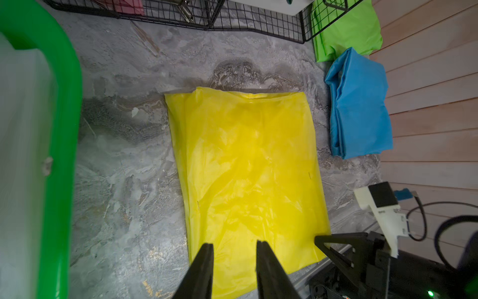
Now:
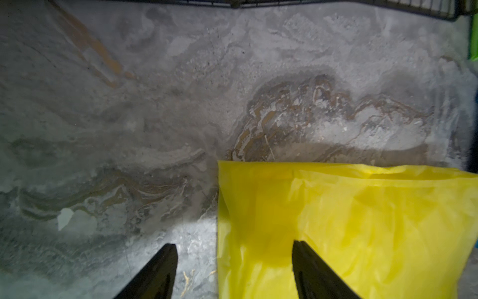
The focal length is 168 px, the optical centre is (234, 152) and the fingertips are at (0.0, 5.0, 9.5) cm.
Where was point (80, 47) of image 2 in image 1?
[143, 40]
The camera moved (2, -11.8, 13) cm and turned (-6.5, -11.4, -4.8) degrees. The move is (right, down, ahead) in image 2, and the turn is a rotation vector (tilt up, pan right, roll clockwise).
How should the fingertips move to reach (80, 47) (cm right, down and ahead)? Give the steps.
In image 1: (143, 40)
Lens distortion: small
Without the rotation = (143, 40) rotated by (6.5, 11.4, 4.8) degrees = (187, 15)
Disparity in x = 187 - 80 = 107 px
Pixels from centre = 187 - 234 = -47 px
Depth = (focal length × move right - pixels from centre × move ahead) / disparity = (168 × 2 - (-47) × 13) / 107 = (336 - (-611)) / 107 = 947 / 107 = 8.9 cm
Right of the camera ≈ -8.2 cm
Down from the camera ≈ -5.2 cm
From the fingertips = (right, down, depth) - fingertips = (-8.2, -5.2, 8.9) - (0.0, 5.0, 9.5) = (-8.2, -10.2, -0.6) cm
Between the fingers? no
